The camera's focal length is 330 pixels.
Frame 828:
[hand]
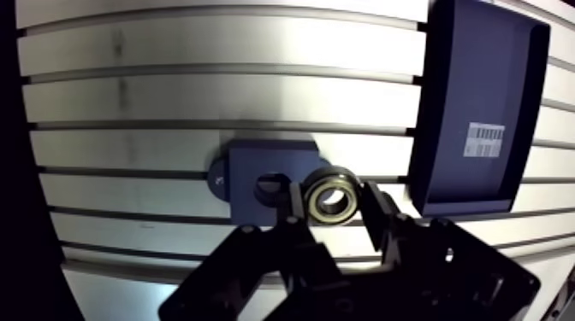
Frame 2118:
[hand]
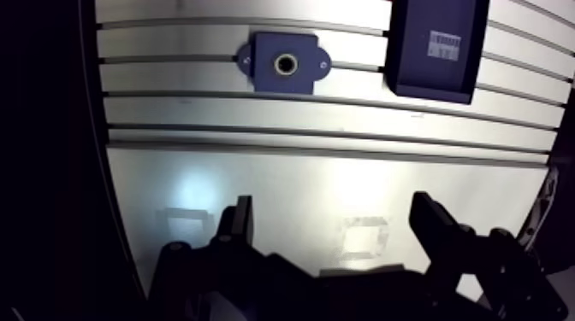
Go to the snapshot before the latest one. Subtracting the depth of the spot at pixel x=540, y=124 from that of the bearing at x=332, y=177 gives -11.6 centimeters.
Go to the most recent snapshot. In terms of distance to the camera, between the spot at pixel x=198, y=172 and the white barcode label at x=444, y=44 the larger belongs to the spot at pixel x=198, y=172.
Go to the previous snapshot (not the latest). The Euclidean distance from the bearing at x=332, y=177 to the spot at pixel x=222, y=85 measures 14.3 centimeters.
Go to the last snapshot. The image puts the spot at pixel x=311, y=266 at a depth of 57.2 centimeters.
